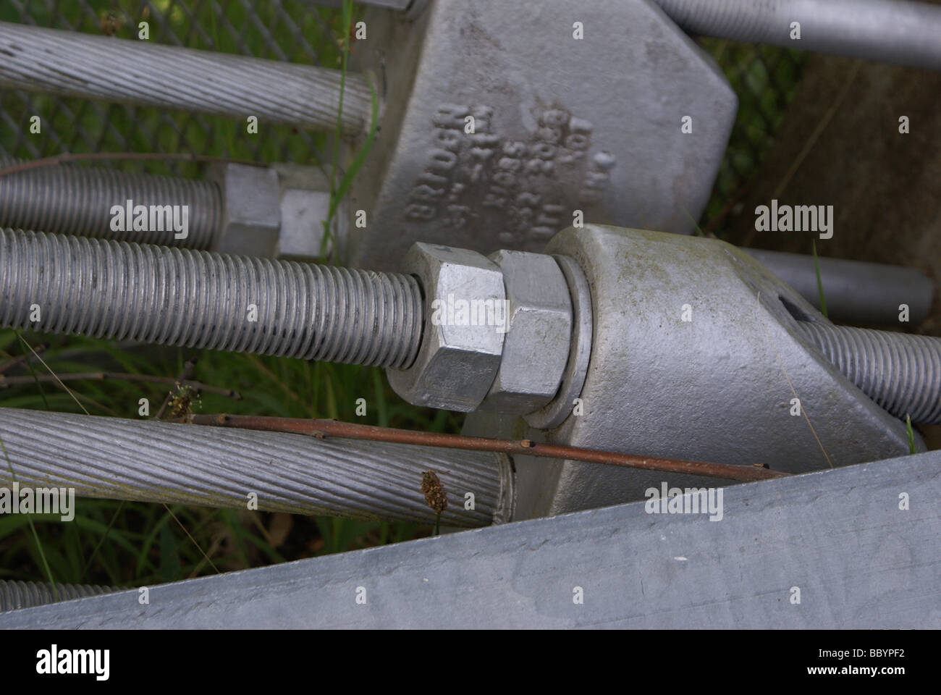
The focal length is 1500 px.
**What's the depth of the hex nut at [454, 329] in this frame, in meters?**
0.812 meters

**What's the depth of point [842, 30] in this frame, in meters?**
0.986 meters

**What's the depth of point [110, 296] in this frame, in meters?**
0.814 meters

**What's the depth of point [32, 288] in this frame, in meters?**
0.804 meters

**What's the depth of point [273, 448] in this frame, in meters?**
0.839 meters

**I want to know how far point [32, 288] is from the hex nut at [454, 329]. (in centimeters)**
22.7 centimeters

